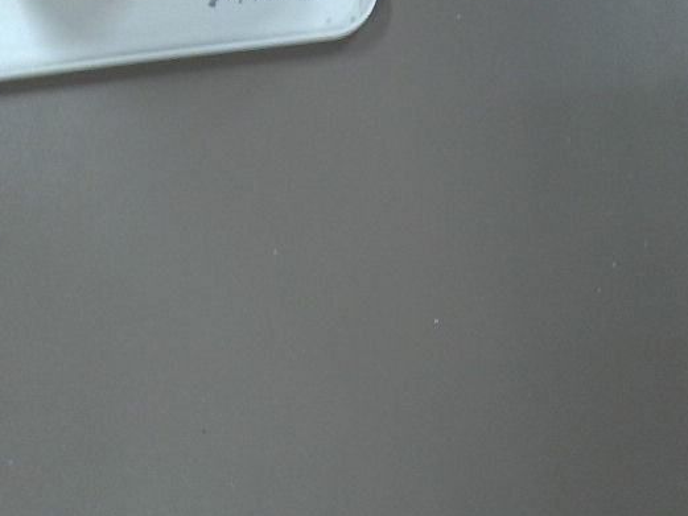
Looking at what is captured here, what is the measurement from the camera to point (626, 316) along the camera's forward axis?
0.400m

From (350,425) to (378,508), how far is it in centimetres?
5.4

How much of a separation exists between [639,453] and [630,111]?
22.5 cm

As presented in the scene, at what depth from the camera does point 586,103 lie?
41.8cm

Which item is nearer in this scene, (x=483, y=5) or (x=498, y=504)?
(x=498, y=504)

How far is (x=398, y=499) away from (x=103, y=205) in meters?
0.271

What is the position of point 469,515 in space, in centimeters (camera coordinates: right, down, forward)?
(7.8, 16.1, 38.5)

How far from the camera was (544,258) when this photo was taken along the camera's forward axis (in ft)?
1.329

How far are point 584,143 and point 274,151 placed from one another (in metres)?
0.209

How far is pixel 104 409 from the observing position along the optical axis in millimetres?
393

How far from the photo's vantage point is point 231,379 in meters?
0.395

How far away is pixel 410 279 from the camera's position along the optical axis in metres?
0.403

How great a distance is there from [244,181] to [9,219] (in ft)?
0.522

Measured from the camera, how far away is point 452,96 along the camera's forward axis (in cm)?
41.9

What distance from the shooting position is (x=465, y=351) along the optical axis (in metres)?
0.397

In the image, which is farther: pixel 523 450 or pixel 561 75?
pixel 561 75

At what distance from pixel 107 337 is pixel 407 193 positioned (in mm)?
218

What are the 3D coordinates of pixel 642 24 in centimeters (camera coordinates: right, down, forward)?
(20.6, -16.1, 42.5)

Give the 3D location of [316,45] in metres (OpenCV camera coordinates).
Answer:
(-0.019, -0.147, 0.423)

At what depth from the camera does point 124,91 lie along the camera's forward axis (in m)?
0.419
